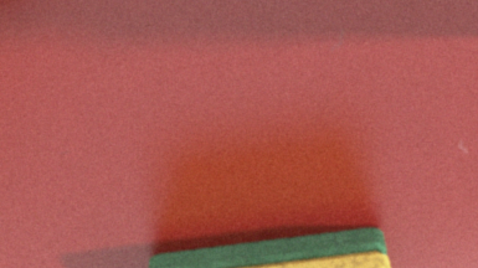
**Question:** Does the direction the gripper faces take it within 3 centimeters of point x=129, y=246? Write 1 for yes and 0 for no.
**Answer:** 0

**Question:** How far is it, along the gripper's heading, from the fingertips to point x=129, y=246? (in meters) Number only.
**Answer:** 0.021

